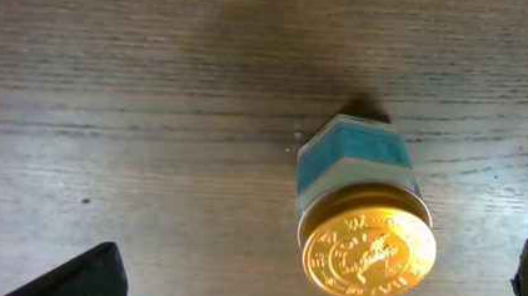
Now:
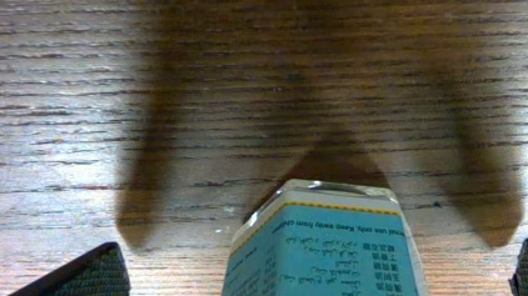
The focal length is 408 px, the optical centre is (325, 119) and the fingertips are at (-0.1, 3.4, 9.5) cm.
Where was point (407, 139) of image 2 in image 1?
[405, 94]
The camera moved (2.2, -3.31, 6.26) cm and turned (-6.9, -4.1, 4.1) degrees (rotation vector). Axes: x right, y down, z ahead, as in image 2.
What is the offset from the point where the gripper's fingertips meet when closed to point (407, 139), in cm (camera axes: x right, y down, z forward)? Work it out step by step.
Same point in image 1: (405, 94)
Lens distortion: small
With the camera's turn undone = (405, 94) rotated by (6.9, 4.1, -4.1) degrees = (433, 36)
Disparity in y = 36 − 139 = -103 px
Pixels from centre = 36 − 119 = -83 px
Depth = (focal length × move down − pixels from centre × move ahead) ÷ disparity = (408 × (-3.31) − (-83) × 6.26) ÷ (-103) = (-1350.48 − (-519.58)) ÷ (-103) = -830.9 ÷ (-103) = 8.1 cm
Right of the camera = (x − centre x) × depth ÷ focal length = (407 − 325) × 8.1 ÷ 408 = 1.6 cm
Down from the camera = (y − centre y) × depth ÷ focal length = (139 − 119) × 8.1 ÷ 408 = 0.4 cm
From the fingertips = (right, down, depth) − fingertips = (1.6, 0.4, 8.1) − (-0.1, 3.4, 9.5) = (1.7, -3.0, -1.4) cm
Between the fingers? no
